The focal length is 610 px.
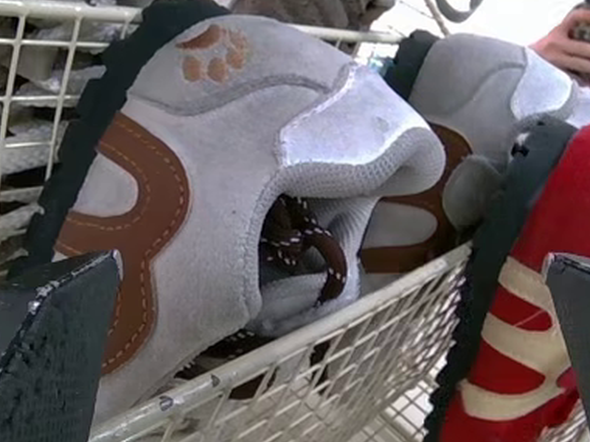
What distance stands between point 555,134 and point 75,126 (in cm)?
13.3

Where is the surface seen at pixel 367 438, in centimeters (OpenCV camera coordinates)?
(3.8, 11.3, 32.0)

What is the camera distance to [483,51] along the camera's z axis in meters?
0.222

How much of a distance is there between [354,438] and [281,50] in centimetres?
23.8

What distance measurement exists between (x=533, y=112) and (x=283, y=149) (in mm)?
125

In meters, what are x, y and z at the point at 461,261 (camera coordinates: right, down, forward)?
(0.051, 0.012, 0.187)

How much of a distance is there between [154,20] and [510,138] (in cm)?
12.6

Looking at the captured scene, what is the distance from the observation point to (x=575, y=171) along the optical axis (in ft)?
0.569

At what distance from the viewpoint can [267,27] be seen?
0.470 feet

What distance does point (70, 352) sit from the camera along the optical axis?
80mm

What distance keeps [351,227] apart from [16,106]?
0.277ft

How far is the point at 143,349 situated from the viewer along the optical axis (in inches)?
4.93

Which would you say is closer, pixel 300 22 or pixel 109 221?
pixel 109 221

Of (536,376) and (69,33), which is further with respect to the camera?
(536,376)

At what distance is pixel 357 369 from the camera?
0.615ft

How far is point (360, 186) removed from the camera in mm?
131

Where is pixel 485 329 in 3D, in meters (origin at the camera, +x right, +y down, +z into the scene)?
(0.060, 0.034, 0.193)

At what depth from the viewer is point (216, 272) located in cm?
12.2

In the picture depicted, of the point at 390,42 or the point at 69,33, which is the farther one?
the point at 390,42

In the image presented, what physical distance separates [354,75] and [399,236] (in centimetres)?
9.3

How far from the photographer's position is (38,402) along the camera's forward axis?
69 mm
